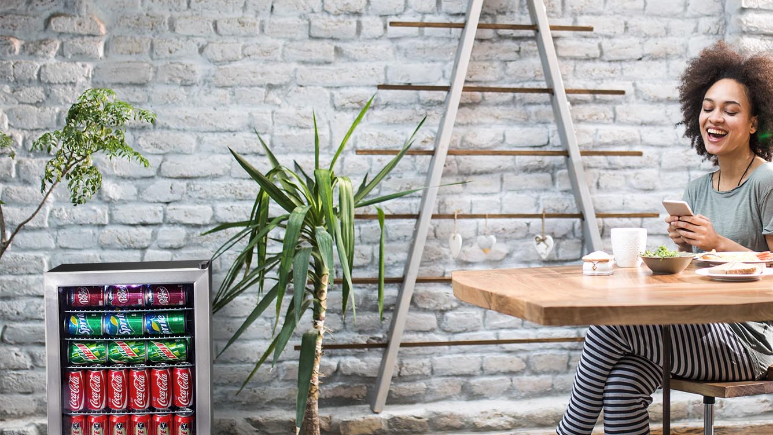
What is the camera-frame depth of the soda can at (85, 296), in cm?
298.8
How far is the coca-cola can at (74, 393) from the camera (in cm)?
300.4
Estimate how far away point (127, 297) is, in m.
2.994
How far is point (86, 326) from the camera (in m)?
2.988
